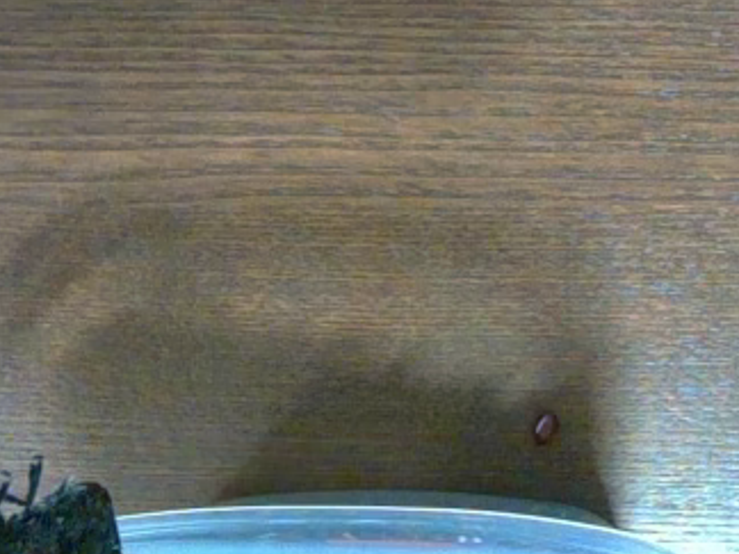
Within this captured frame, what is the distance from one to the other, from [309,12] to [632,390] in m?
0.13

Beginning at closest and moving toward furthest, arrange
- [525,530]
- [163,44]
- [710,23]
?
[525,530] → [710,23] → [163,44]

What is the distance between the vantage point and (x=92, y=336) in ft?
0.71

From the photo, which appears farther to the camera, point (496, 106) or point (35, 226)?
point (35, 226)

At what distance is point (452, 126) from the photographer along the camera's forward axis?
7.67 inches

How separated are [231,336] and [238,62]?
74mm

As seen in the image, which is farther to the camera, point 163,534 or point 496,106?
point 496,106

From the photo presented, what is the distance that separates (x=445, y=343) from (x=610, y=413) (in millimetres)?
49

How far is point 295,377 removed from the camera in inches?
8.19

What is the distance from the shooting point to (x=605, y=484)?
196mm

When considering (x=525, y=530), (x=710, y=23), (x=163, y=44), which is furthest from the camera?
(x=163, y=44)

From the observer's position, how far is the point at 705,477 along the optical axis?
0.19 metres

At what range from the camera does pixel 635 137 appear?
18.7 cm

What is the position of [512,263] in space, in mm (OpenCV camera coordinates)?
(39, -4, 195)

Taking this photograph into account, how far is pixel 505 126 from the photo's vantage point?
193 millimetres

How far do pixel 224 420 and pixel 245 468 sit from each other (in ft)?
0.05

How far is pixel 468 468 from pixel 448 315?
0.04m

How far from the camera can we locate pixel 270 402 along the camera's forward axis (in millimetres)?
210

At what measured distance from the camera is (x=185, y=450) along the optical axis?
0.706ft

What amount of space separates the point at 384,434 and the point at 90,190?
4.09 inches

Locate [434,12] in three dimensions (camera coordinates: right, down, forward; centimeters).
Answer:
(1.8, -7.0, 19.3)

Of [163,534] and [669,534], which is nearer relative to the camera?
[163,534]

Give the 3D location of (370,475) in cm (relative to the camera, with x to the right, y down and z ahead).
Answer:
(0.1, 5.4, 20.7)
